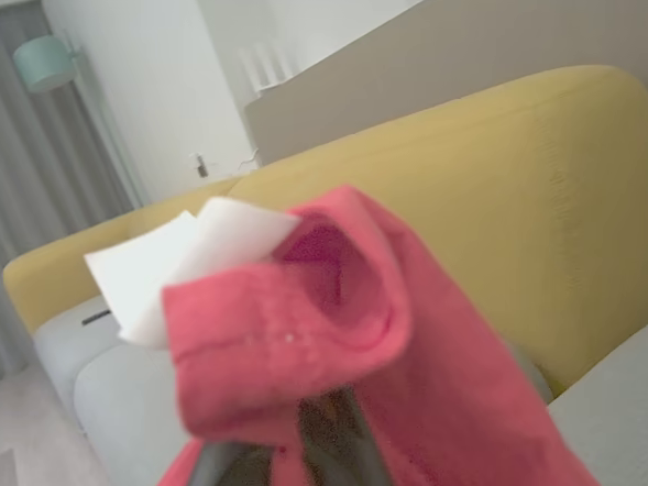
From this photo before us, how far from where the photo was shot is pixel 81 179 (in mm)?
3507

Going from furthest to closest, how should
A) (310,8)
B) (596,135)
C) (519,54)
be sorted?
(310,8)
(519,54)
(596,135)

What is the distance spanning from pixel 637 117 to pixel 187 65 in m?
1.718

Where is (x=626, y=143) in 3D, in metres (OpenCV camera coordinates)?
(0.428, -0.139, 0.809)

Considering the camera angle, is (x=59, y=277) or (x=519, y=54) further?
(x=59, y=277)

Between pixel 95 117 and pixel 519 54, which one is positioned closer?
pixel 519 54

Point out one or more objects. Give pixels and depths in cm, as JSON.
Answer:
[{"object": "yellow backrest", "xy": [516, 174], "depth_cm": 78.5}]

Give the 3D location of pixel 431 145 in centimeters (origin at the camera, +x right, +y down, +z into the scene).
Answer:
(17.4, -15.7, 91.8)

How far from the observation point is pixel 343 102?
4.970 feet

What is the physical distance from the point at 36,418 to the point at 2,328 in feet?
4.064

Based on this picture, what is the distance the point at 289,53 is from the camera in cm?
206.6

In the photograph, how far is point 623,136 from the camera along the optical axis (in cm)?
80.6

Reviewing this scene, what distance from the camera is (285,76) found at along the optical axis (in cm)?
204.9

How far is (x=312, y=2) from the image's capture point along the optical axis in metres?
1.877

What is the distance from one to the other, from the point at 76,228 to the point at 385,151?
9.811 ft

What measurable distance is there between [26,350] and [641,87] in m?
3.475

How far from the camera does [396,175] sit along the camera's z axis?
3.236ft

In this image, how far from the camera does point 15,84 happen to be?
3.328 m
